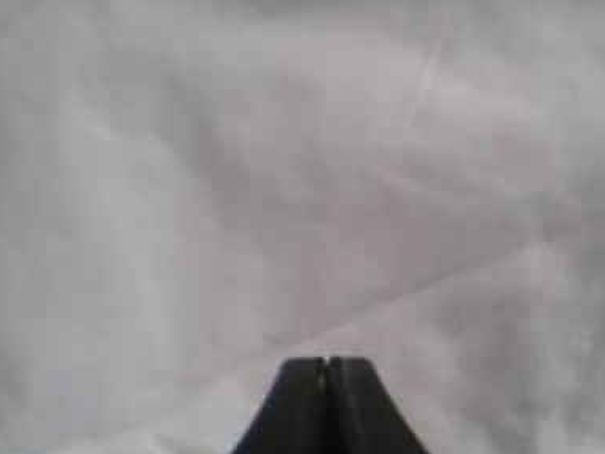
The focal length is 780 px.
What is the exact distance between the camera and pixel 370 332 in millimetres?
184

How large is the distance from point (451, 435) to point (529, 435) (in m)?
0.018

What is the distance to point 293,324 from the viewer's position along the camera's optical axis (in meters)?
0.182

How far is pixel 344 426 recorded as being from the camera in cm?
9.5

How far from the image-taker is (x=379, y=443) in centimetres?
9.0

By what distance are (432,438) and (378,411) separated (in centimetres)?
9.3

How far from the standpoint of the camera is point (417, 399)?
184 mm

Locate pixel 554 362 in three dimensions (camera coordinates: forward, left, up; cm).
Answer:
(18.3, -5.9, -3.2)

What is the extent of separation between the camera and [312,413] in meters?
0.097

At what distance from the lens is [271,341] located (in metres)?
0.182

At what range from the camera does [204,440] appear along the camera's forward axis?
18.1cm

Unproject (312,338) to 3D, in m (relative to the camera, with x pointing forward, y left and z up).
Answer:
(0.183, -0.002, -0.026)

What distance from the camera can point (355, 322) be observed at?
0.602 ft

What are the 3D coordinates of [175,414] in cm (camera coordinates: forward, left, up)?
(18.2, 2.9, -4.3)

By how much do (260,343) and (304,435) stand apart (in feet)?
0.298
